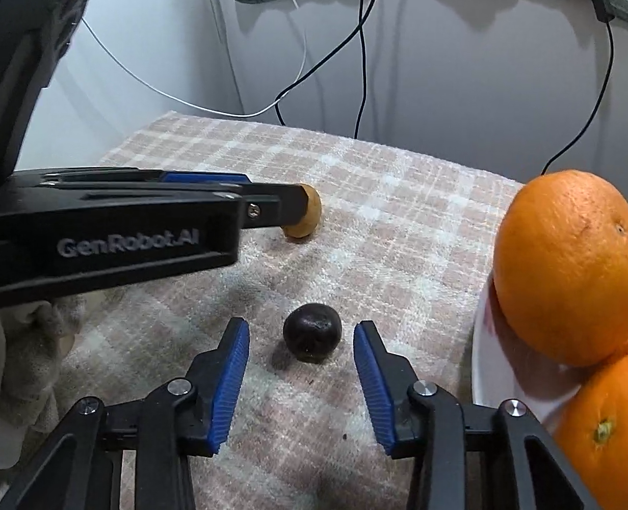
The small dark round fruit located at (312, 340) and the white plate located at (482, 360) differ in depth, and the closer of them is the white plate.
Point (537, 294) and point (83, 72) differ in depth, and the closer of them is point (537, 294).
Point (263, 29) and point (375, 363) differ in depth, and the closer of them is point (375, 363).
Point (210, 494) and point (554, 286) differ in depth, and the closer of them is point (554, 286).
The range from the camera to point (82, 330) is 15 cm.
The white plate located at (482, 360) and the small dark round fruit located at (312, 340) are 7 cm apart.
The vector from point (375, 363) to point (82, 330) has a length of 17 cm.
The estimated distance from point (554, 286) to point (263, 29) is 45 cm.
